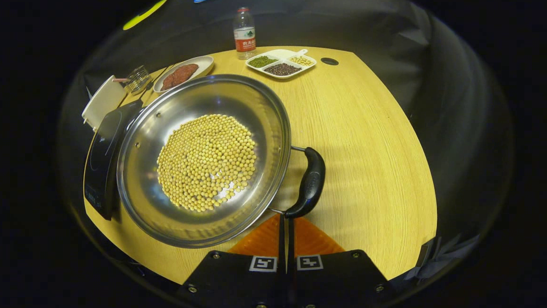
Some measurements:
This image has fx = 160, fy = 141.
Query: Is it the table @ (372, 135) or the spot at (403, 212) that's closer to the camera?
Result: the spot at (403, 212)
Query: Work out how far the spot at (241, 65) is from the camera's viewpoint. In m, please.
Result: 0.366 m
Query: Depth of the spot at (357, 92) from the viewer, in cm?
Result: 27.6 cm
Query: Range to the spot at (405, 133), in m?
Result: 0.216 m
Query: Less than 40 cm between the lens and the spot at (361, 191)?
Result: yes
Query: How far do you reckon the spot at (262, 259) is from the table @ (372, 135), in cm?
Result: 25.6 cm
